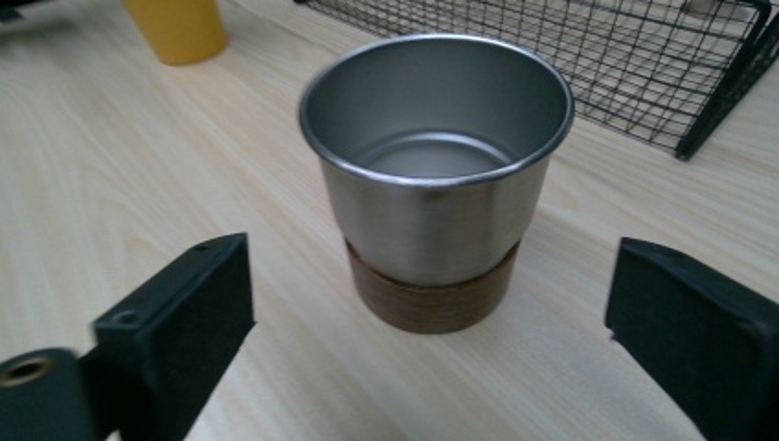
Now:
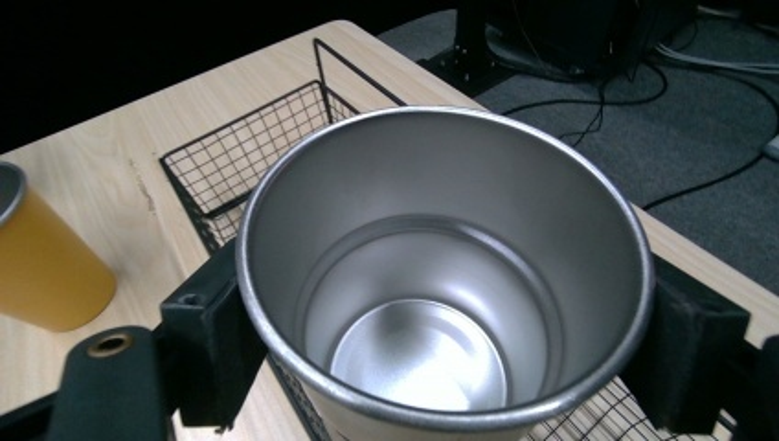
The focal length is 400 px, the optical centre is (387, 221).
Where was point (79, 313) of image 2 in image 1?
[206, 40]
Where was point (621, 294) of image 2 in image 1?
on the gripper
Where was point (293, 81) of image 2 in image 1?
out of view
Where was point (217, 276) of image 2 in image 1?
on the gripper
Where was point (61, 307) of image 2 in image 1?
[195, 22]
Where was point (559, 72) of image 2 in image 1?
hidden
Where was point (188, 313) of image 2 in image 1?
on the gripper
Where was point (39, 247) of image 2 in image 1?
out of view
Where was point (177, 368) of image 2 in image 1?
on the gripper
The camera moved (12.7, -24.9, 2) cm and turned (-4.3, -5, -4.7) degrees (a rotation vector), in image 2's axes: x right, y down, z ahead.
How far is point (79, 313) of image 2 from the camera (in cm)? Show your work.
In image 1: (206, 40)
Lens distortion: small
Corrected for the turn = (206, 40) rotated by (4.3, 5, 4.7) degrees = (257, -4)
Shift in y = -4 - 313 = -317 px
Pixels from centre = -4 - 221 = -225 px
Depth = (focal length * move down - pixels from centre * move ahead) / shift = (400 * (-24.9) - (-225) * 2) / (-317) = (-9960 - (-450)) / (-317) = -9510 / (-317) = 30.0 cm
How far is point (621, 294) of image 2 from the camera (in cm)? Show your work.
In image 1: it moves with the camera, so can't triangulate
Depth: about 6.9 cm
